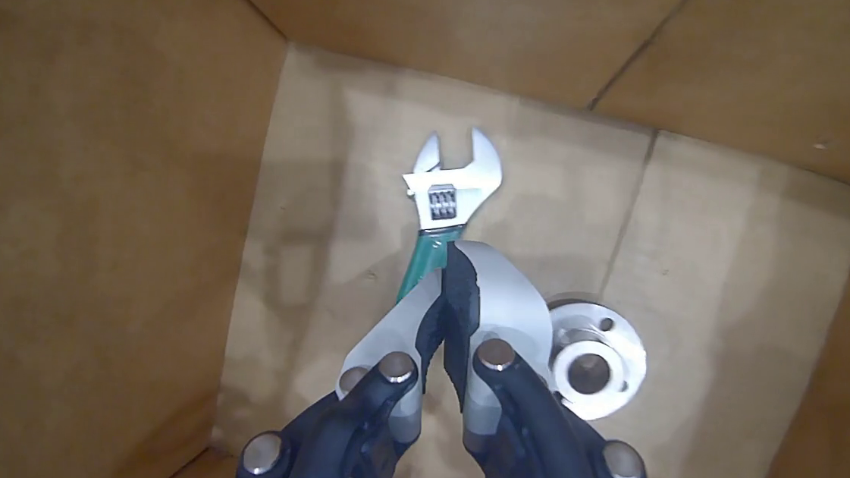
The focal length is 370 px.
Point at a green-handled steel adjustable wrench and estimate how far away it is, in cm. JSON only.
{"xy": [445, 196], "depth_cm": 16.5}
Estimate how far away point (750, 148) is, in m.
0.14
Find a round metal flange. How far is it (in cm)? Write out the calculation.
Position in the image: (597, 350)
Edge pixels: (597, 304), (599, 417)
Apparent span = sqrt((599 - 597)^2 + (417 - 304)^2) = 113 px
Physical span: about 5.0 cm
Depth = focal length * physical span / apparent span = 370 * 5.0 / 113 = 16.4 cm
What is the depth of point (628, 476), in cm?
6.5
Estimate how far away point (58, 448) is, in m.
0.11
